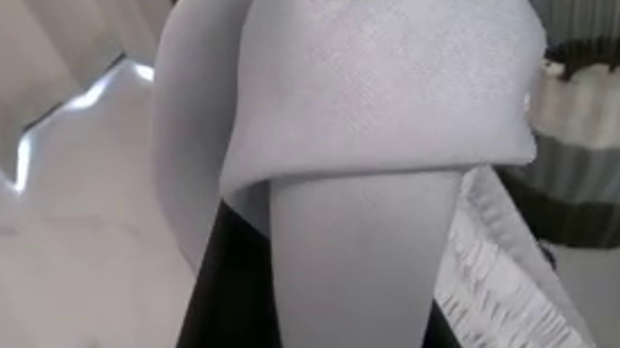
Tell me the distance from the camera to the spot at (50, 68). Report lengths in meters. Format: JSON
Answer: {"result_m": 1.56}
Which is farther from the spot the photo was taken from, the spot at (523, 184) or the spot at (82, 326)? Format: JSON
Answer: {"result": "spot at (82, 326)"}
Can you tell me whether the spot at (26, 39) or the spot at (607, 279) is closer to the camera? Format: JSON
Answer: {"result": "spot at (607, 279)"}
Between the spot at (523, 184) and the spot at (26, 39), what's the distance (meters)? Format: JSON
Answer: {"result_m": 1.00}
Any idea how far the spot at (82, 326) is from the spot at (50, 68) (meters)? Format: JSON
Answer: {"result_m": 0.58}
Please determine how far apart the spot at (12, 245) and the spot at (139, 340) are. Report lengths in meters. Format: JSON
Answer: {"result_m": 0.36}
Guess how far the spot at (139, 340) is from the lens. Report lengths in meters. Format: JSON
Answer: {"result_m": 1.32}
